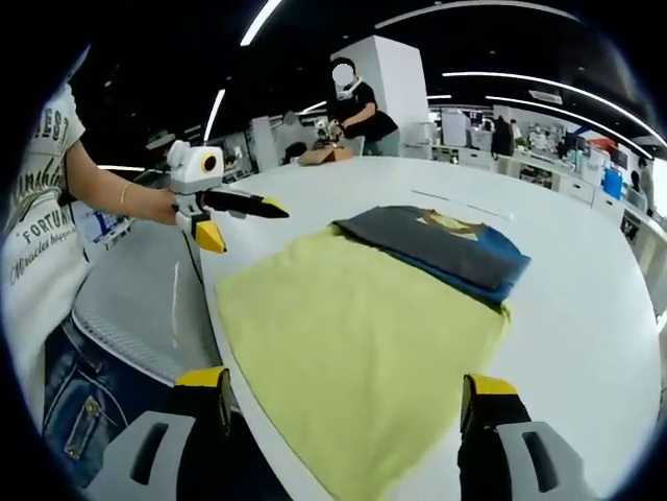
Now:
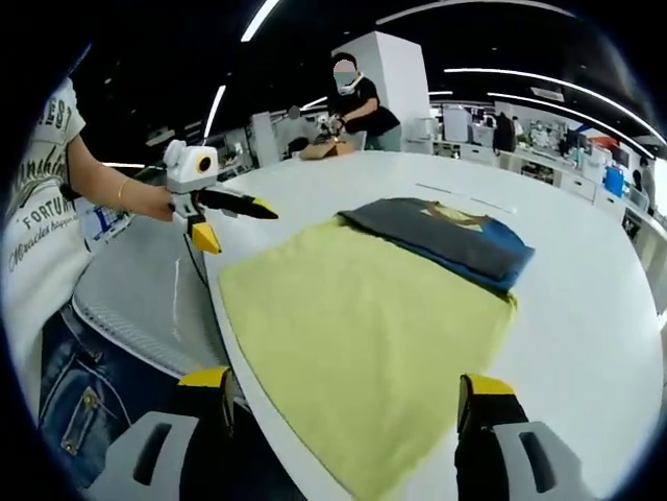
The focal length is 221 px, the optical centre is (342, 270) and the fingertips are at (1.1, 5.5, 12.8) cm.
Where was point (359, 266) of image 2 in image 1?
[352, 276]
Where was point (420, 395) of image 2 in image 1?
[410, 404]
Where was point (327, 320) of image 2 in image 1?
[319, 331]
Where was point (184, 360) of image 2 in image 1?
[181, 371]
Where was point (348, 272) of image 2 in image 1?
[342, 282]
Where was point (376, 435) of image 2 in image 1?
[363, 446]
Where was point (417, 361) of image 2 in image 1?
[407, 372]
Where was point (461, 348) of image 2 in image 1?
[451, 359]
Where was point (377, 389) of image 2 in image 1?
[366, 399]
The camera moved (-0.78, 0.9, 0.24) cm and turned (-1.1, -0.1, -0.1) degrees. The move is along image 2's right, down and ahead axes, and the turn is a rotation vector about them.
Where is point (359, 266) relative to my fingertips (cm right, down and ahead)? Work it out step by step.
Match in image 1: (352, 276)
Lens distortion: small
Without the rotation = (352, 276) rotated by (1.1, 0.1, 0.1) degrees = (352, 272)
Parallax in x = 352 − 359 = -7 px, too small to triangulate
Estimated depth ≈ 28.9 cm
Right of the camera = (x − centre x) × depth / focal length = (359 − 342) × 28.9 / 221 = 2.2 cm
Down from the camera = (y − centre y) × depth / focal length = (266 − 270) × 28.9 / 221 = -0.5 cm
From the fingertips = (right, down, depth) − fingertips = (2.2, -0.5, 28.9) − (1.1, 5.5, 12.8) = (1.1, -6.0, 16.1) cm
Between the fingers? no
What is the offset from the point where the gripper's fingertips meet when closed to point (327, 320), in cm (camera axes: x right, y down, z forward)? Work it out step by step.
Match in image 1: (319, 331)
Lens distortion: small
Without the rotation = (319, 331) rotated by (1.1, 0.1, 0.1) degrees = (319, 326)
Parallax in x = 319 − 327 = -8 px, too small to triangulate
Estimated depth ≈ 22.2 cm
Right of the camera ≈ -1.5 cm
Down from the camera ≈ 5.2 cm
From the fingertips = (right, down, depth) − fingertips = (-1.5, 5.2, 22.2) − (1.1, 5.5, 12.8) = (-2.6, -0.3, 9.4) cm
Between the fingers? no
